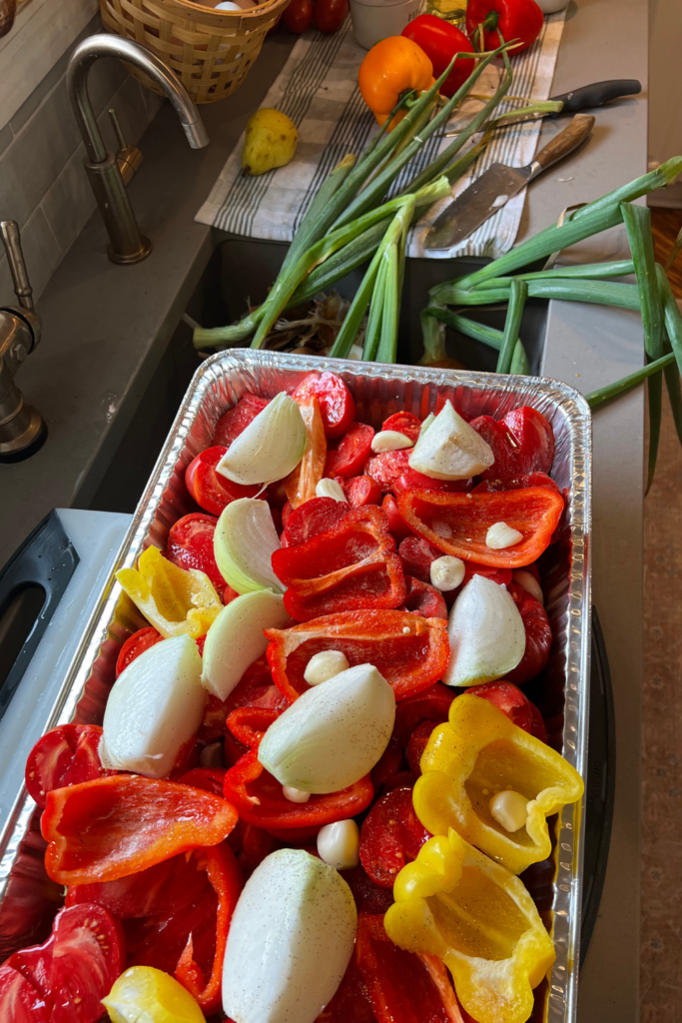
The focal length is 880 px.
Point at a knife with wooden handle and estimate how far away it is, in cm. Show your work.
Position in the image: (502, 187)
Endpoints: (424, 245), (592, 118)
Apparent size = √((592 - 424)² + (245 - 118)²) = 211 px
True size ≈ 23.2 cm
Depth = focal length × true size / apparent size = 880 × 23.2 / 211 = 96.8 cm
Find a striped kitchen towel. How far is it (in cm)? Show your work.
Position in the image: (354, 125)
Endpoints: (220, 174), (548, 94)
Apparent size = √((548 - 220)² + (174 - 94)²) = 338 px
True size ≈ 41.6 cm
Depth = focal length × true size / apparent size = 880 × 41.6 / 338 = 108.3 cm
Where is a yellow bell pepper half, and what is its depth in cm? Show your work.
Position in the image: (486, 773)
Endpoints: (437, 727), (548, 853)
Apparent size = √((548 - 437)² + (853 - 727)²) = 168 px
True size ≈ 8.9 cm
Depth = focal length × true size / apparent size = 880 × 8.9 / 168 = 46.6 cm
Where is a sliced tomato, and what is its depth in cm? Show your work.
Position in the image: (390, 837)
Endpoints: (379, 886), (403, 787)
Apparent size = √((403 - 379)² + (886 - 787)²) = 102 px
True size ≈ 5.3 cm
Depth = focal length × true size / apparent size = 880 × 5.3 / 102 = 45.7 cm
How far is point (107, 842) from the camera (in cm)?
46.5
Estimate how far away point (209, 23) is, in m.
0.868
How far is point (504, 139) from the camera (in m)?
1.047
